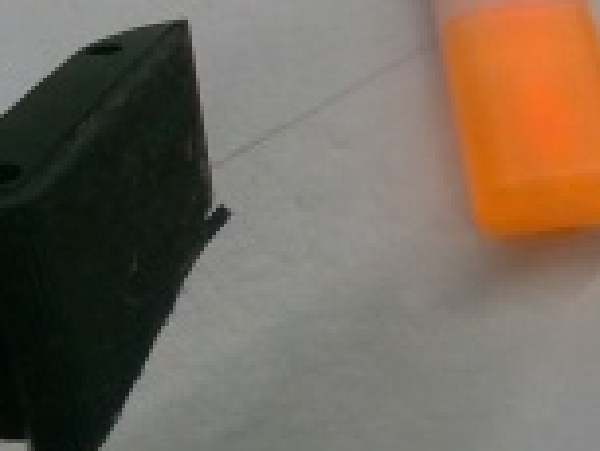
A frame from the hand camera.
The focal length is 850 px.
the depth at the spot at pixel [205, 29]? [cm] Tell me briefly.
It's 16.2 cm away.
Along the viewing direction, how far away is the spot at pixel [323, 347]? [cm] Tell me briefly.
The spot at pixel [323, 347] sits about 13.4 cm away.
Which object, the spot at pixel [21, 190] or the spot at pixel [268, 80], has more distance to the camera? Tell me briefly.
Farther: the spot at pixel [268, 80]
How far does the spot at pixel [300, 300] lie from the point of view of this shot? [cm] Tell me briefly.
About 13.7 cm.
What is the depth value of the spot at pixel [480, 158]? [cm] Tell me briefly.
12.5 cm or so.
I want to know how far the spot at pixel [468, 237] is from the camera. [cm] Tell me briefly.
Estimated at 13.8 cm.
